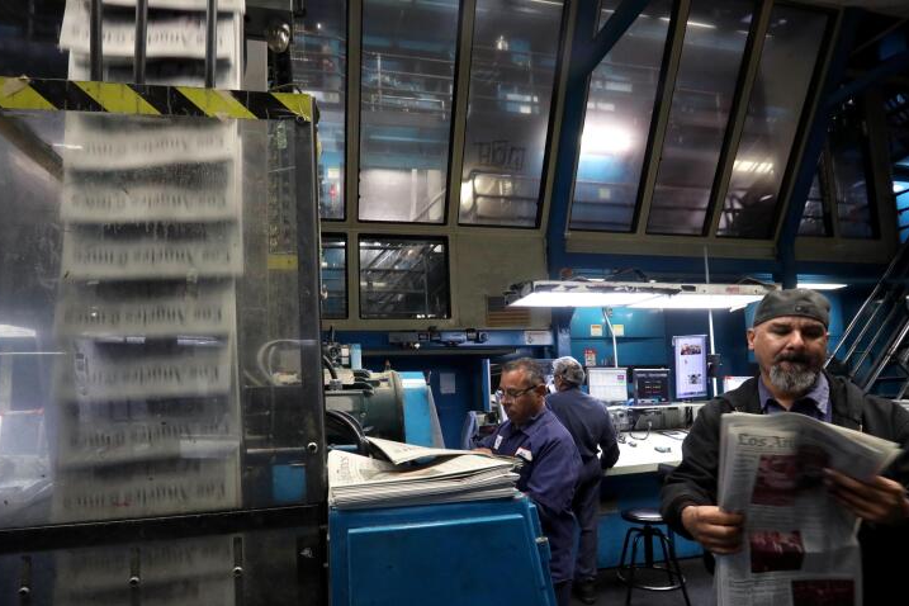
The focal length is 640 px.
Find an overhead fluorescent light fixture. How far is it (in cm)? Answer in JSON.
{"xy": [631, 294], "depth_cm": 429.9}
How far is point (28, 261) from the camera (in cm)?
123.6
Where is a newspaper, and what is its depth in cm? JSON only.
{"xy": [791, 544], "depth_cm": 136.9}
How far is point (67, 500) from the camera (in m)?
1.234
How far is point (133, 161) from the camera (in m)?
1.277
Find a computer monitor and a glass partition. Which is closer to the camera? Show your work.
Computer monitor: at (690, 367), depth ≈ 457.6 cm
Glass partition: at (146, 316), depth ≈ 128.0 cm
Depths: 128.0 < 457.6
Answer: glass partition
